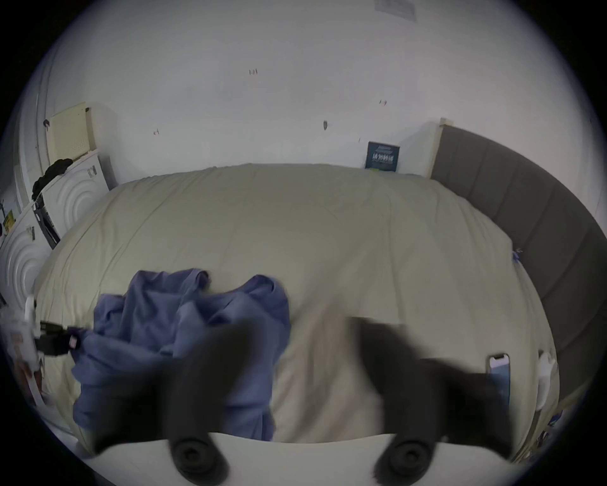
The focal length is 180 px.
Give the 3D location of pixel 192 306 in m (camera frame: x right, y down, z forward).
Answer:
(-0.137, 0.078, 0.185)

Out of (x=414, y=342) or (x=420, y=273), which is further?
(x=420, y=273)

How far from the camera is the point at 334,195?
510mm

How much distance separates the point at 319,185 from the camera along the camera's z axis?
0.566 meters

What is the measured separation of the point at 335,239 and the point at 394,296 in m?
0.159

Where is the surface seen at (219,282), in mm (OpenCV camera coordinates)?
(-141, 65, 273)

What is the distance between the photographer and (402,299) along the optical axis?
0.250 m

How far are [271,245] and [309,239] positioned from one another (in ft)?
0.248

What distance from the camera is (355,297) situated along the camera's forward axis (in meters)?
0.258

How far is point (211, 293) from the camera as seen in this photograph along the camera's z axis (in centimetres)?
25.6

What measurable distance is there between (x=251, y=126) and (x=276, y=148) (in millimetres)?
174

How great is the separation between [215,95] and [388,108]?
0.851m

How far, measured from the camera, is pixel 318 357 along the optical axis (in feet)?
0.636

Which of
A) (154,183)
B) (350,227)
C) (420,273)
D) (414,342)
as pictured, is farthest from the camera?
(154,183)

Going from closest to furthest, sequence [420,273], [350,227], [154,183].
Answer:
[420,273] → [350,227] → [154,183]

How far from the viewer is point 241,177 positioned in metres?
0.632

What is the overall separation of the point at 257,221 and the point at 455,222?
0.552 m

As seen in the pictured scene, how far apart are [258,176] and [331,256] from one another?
1.578 feet

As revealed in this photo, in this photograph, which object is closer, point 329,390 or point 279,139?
point 329,390

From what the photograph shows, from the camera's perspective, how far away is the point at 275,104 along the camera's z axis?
0.671 meters

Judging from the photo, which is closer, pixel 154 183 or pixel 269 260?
pixel 269 260

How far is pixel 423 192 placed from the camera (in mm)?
558

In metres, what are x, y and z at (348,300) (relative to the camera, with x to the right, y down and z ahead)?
(0.066, 0.085, 0.255)
